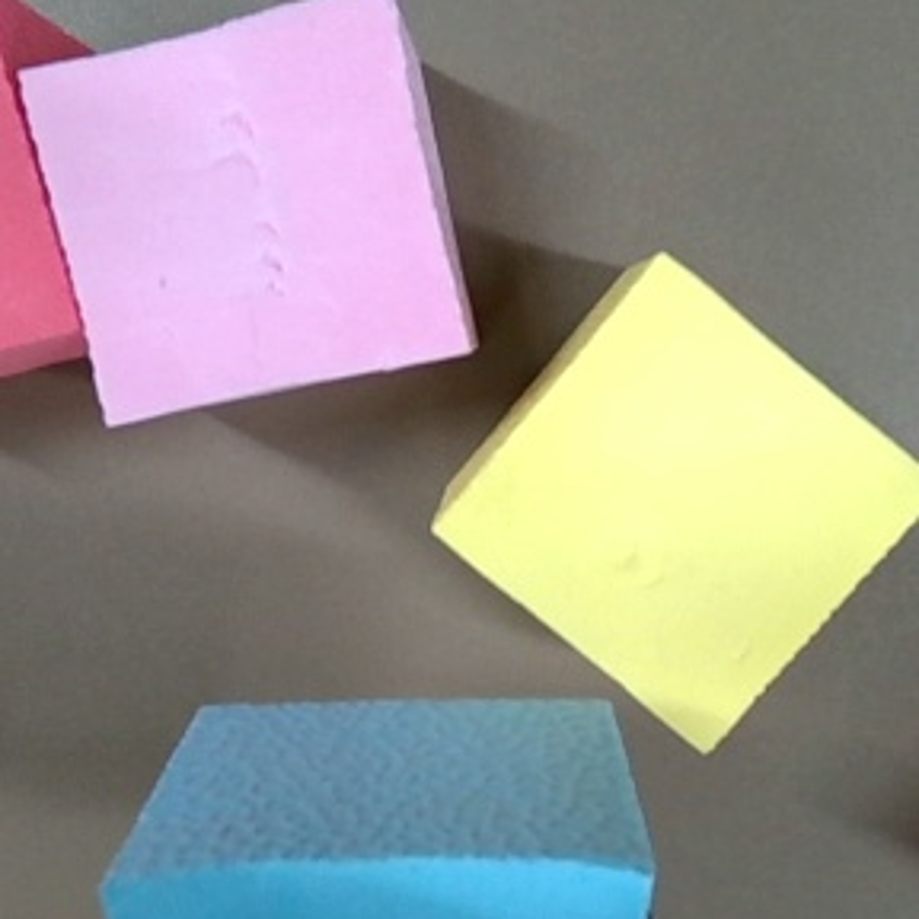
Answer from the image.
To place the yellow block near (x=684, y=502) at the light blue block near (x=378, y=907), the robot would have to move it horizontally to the left in the image.
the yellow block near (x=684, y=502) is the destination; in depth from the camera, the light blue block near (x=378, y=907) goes farther
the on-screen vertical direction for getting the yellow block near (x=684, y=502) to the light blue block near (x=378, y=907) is down
